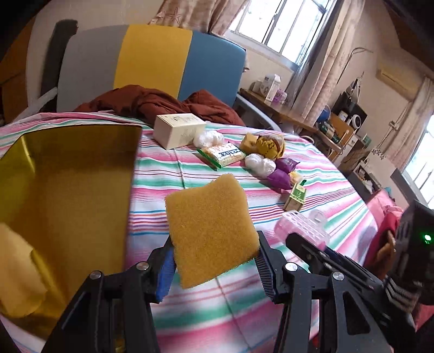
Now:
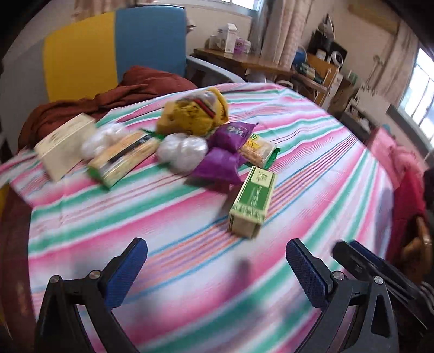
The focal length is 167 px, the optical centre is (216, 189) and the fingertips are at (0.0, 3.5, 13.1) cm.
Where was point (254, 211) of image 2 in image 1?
[299, 199]
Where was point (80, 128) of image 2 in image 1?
[198, 123]
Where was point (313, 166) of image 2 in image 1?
[322, 196]
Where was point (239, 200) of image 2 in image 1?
[293, 193]
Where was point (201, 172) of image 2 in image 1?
[271, 178]
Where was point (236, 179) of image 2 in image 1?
[289, 186]
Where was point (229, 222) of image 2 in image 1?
[285, 205]
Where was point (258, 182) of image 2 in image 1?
[299, 189]
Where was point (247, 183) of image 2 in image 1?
[294, 188]
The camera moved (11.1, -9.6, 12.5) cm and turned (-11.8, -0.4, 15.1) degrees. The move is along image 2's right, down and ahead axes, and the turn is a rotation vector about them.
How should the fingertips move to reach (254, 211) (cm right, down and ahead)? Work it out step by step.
Same point in image 1: (299, 199)
Lens distortion: small
With the camera's turn undone = (299, 199) rotated by (11.8, 0.4, -15.1) degrees = (297, 142)
Shift in y = 142 - 211 = -69 px
Pixels from centre = 142 - 189 = -47 px
Depth = (focal length * move down - pixels from centre * move ahead) / shift = (167 * (-9.6) - (-47) * 12.5) / (-69) = (-1603.2 - (-587.5)) / (-69) = -1015.7 / (-69) = 14.7 cm
Right of the camera = (x - centre x) * depth / focal length = (254 - 216) * 14.7 / 167 = 3.3 cm
Down from the camera = (y - centre y) * depth / focal length = (211 - 189) * 14.7 / 167 = 1.9 cm
Offset = (right, down, depth) - fingertips = (3.3, 1.9, 14.7) - (0.0, 3.5, 13.1) = (3.3, -1.6, 1.6) cm
Is that point where the fingertips would close? no
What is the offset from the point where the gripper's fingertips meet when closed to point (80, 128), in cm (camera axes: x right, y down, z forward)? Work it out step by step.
Same point in image 1: (198, 123)
Lens distortion: too large to triangulate
Estimated depth ≈ 15.8 cm
Right of the camera ≈ -18.4 cm
Down from the camera ≈ -8.3 cm
Offset = (right, down, depth) - fingertips = (-18.4, -8.3, 15.8) - (0.0, 3.5, 13.1) = (-18.4, -11.8, 2.7) cm
Is that point where the fingertips would close? no
